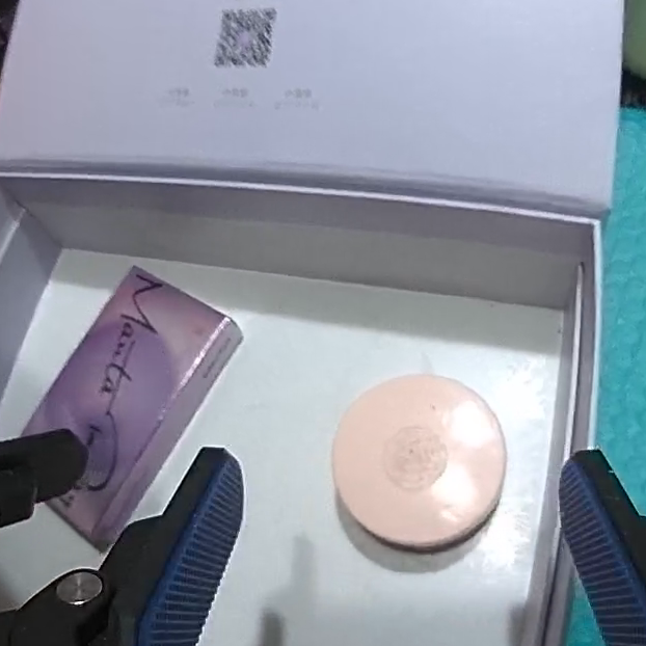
Width across the round pink compact, please. Answer in centimetres. Roughly is fine. Spell it out.
Answer:
Five centimetres
Please report the distance between the lens and the purple carton. Answer in centimetres. Roughly is fine. Spell it out.
Answer:
Twenty centimetres
